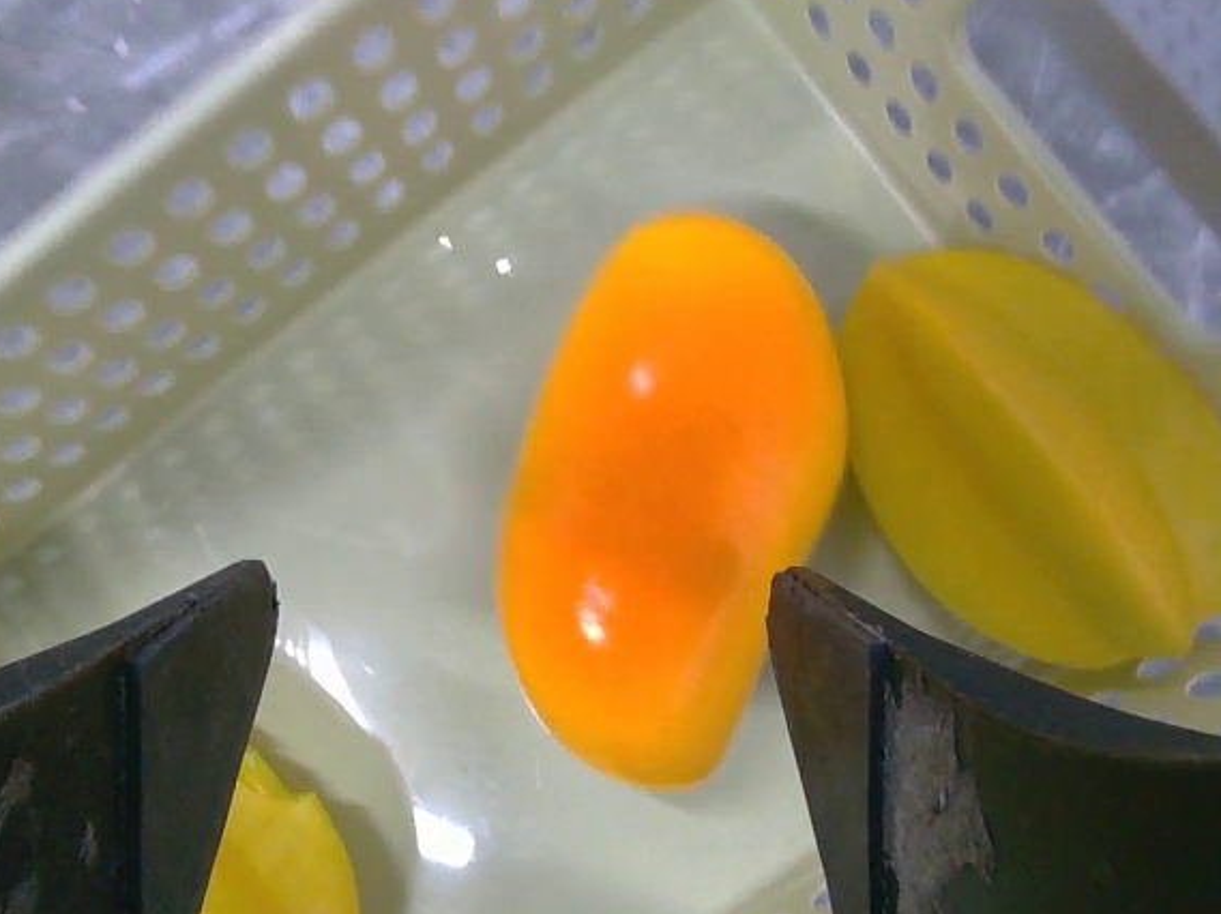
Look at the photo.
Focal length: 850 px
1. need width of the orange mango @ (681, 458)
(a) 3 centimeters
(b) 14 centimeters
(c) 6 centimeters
c
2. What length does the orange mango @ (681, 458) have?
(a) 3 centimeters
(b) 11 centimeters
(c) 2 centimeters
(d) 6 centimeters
b
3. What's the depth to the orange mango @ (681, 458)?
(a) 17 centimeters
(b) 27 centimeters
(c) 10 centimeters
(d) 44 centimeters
a
